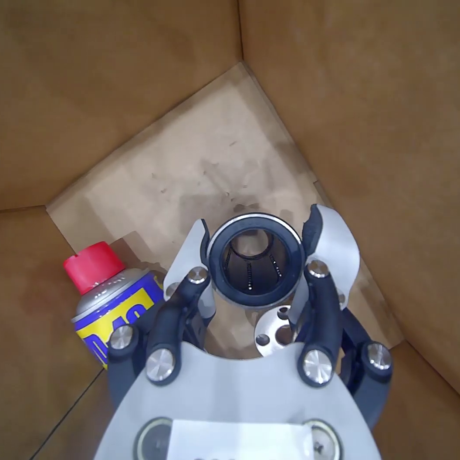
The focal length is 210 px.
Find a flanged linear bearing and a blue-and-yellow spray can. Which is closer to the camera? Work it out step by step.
Flanged linear bearing: at (257, 292), depth ≈ 10.5 cm
Blue-and-yellow spray can: at (115, 301), depth ≈ 12.9 cm
Depths: 10.5 < 12.9
Closer: flanged linear bearing
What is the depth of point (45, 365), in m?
0.119
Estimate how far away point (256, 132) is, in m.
0.165
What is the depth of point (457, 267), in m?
0.073
